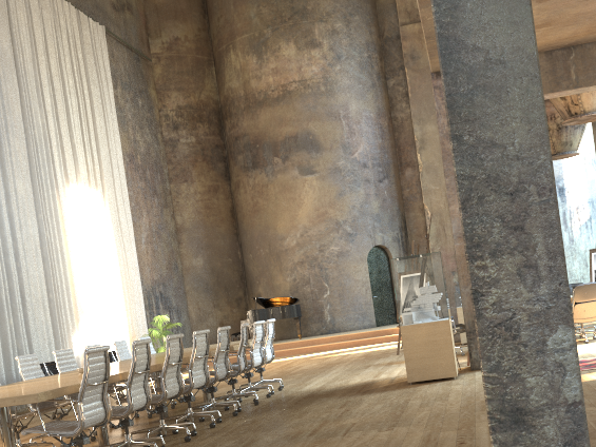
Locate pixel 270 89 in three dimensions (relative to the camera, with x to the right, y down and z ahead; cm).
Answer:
(-77, -370, 2656)

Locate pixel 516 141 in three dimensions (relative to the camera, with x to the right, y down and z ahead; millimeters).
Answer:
(1011, -371, 4390)

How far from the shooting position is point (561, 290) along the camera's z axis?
430cm

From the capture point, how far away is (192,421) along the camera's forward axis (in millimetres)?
9627

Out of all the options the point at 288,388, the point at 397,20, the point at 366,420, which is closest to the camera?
the point at 366,420

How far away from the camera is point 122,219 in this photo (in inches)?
883

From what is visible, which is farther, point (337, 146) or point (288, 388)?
point (337, 146)

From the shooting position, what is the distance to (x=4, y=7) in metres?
18.3

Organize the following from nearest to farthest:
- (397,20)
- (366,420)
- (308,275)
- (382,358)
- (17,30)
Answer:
(366,420), (382,358), (17,30), (308,275), (397,20)

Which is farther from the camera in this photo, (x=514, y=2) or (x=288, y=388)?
(x=288, y=388)

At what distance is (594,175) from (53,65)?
47.9 ft

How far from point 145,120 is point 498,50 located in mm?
22160

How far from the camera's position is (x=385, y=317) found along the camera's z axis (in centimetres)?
2631

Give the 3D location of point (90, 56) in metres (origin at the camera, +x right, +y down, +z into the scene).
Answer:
(-4.86, -3.86, 22.29)

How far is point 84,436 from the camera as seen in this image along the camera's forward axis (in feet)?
22.9

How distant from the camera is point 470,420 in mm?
7400

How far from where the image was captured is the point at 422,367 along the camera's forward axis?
436 inches

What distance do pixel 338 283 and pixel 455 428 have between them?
739 inches

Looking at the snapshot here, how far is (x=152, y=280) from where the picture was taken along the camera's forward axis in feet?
79.4

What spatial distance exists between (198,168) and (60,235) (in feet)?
30.1

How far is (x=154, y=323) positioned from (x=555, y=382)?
20208 millimetres

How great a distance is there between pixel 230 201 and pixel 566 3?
18887mm
